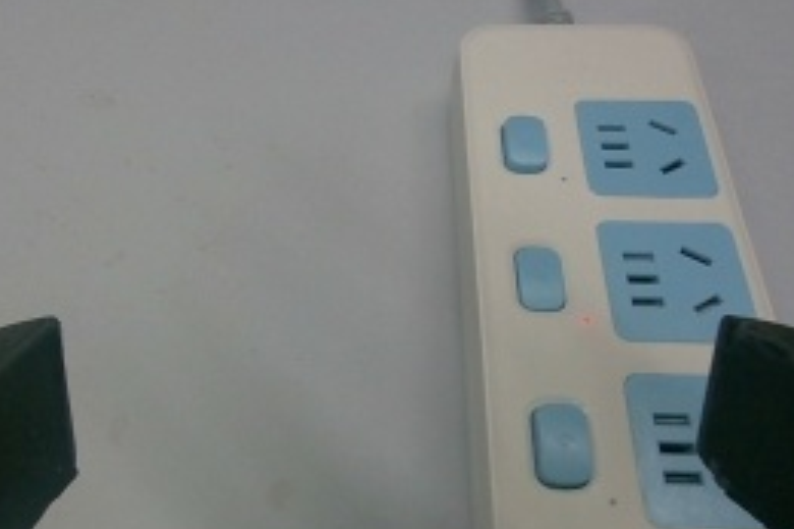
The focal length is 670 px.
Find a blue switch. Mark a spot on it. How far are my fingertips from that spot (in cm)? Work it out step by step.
Where the fingertips would meet: at (378, 337), depth ≈ 11.2 cm
Blue switch: at (563, 435), depth ≈ 14.4 cm
Forward = object depth − fingertip depth = 14.4 − 11.2 = 3.2 cm
Right of the fingertips ≈ 4.3 cm
Down from the fingertips ≈ 2.3 cm
Total distance = √(forward² + right² + down²) = √(3.2² + 4.3² + 2.3²) = 5.8 cm
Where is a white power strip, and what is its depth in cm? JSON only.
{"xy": [609, 255], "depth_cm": 16.7}
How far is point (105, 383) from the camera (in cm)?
18.7
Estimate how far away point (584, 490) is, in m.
0.140
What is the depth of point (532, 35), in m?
0.205
